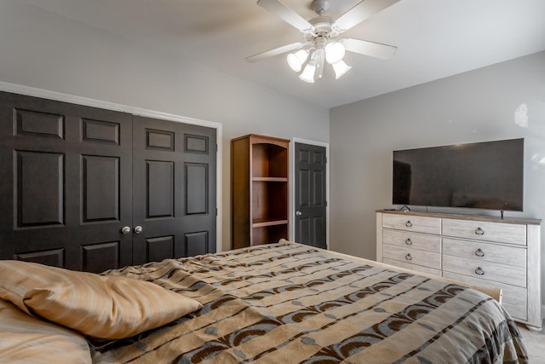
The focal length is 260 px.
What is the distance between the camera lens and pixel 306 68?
216cm

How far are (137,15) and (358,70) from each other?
2.25m

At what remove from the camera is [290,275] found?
4.99 feet

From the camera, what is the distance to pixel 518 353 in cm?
116

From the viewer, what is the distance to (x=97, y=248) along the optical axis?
87.0 inches

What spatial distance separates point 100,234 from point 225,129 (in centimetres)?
169

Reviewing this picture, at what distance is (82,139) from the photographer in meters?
2.16

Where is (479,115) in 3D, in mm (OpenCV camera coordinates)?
(2379, -765, 2994)

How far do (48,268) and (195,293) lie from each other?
57 centimetres

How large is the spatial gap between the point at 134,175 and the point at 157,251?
780 millimetres

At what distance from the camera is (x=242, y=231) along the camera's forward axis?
307 cm

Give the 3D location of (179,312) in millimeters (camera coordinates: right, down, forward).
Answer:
(-347, 485, 967)

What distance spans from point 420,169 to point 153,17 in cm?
322

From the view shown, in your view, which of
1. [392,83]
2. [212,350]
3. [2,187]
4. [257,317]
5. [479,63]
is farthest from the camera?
[392,83]

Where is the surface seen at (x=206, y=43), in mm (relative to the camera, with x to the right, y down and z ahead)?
(-626, -1317, 2467)

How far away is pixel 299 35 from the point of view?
232 centimetres

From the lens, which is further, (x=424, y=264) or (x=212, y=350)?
(x=424, y=264)

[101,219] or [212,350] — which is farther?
[101,219]

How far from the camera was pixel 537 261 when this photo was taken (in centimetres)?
228

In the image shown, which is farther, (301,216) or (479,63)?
(301,216)

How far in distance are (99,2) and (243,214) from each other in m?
2.24

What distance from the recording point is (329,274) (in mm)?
1559

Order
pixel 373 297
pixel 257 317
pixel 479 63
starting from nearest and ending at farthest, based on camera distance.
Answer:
pixel 257 317 < pixel 373 297 < pixel 479 63
